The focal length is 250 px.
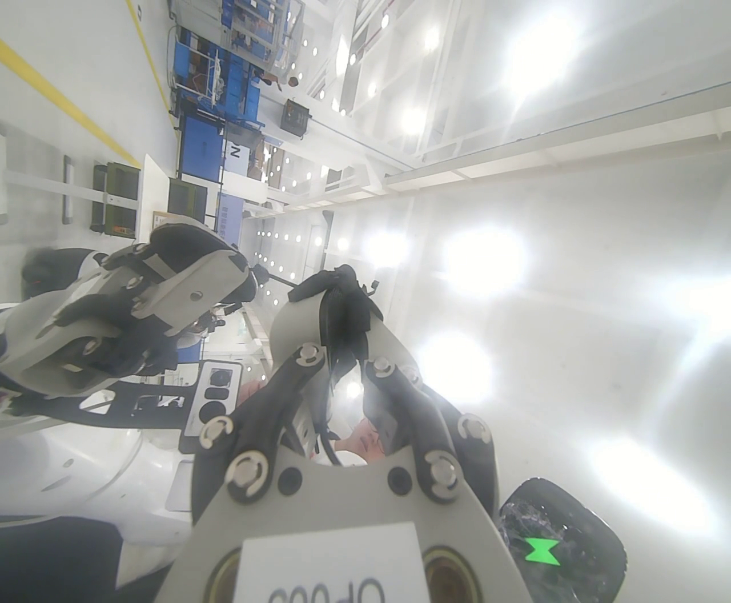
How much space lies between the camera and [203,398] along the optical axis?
202 millimetres

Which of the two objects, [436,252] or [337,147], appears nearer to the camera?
[436,252]

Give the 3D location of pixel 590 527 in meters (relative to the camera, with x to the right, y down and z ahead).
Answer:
(0.391, 0.373, 0.416)

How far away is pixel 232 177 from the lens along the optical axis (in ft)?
19.64

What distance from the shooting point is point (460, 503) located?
0.198 ft

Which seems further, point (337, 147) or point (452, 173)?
point (337, 147)

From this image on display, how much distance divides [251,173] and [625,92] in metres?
6.58

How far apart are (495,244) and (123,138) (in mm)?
4849

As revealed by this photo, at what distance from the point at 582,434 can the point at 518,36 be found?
4.76 meters

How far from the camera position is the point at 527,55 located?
312.6 centimetres

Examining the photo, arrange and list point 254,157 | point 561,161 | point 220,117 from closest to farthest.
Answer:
point 561,161
point 220,117
point 254,157

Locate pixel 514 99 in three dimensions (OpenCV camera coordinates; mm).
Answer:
(2128, -2613, 3321)

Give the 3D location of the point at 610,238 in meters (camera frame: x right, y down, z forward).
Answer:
(2.669, -0.625, 2.624)

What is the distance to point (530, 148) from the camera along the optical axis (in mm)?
3121

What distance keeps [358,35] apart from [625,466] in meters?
7.77

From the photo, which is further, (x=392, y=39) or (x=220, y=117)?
(x=220, y=117)

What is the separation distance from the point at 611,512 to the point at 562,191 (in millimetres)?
3390

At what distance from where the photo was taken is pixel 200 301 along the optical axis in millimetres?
129

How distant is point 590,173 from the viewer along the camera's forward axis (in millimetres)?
2813

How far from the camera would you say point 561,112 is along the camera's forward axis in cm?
290.9

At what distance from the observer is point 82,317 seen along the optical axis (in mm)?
115

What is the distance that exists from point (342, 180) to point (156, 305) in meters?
6.62

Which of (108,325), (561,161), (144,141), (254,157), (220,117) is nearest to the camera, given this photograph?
(108,325)
